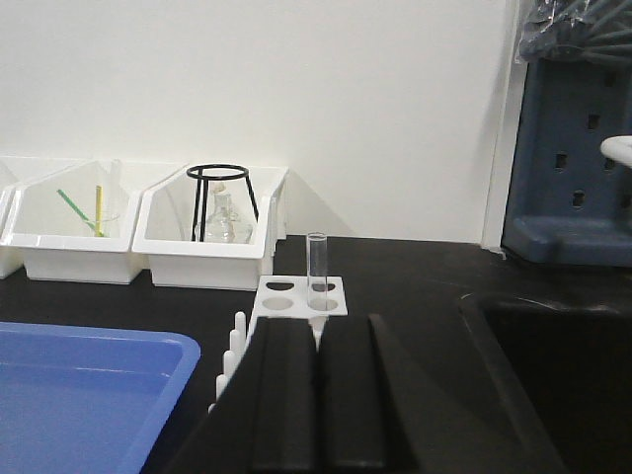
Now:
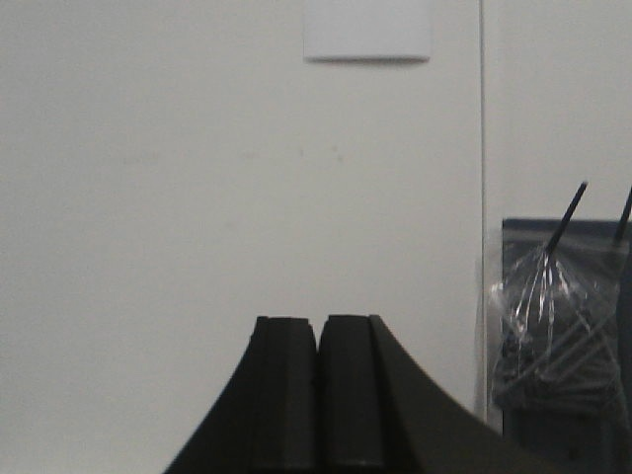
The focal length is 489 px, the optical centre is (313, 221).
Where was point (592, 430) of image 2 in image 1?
[618, 94]
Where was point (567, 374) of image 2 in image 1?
[606, 19]
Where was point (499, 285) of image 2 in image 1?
out of view
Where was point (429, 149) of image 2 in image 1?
out of view
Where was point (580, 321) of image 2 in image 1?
out of view
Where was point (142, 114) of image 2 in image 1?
out of view
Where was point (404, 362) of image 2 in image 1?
on the gripper
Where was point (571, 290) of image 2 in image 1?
out of view
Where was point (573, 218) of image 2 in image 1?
out of view
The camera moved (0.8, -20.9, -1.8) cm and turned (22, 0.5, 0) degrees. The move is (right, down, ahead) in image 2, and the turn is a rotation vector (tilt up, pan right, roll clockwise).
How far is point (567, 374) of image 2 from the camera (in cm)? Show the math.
In image 1: (606, 19)
Lens distortion: small
Corrected for the turn = (606, 19) rotated by (-22, -0.5, 0) degrees = (578, 218)
Shift in y = 218 - 374 = -156 px
Pixels from centre = 218 - 221 = -3 px
Depth = (focal length · move down - pixels from centre · move ahead) / shift = (489 · (-20.9) - (-3) · (-1.8)) / (-156) = (-10220.1 - 5.4) / (-156) = -10225.5 / (-156) = 65.5 cm
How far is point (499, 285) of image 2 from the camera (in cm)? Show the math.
In image 1: out of view, so can't triangulate
Estimated depth ≈ 73.2 cm
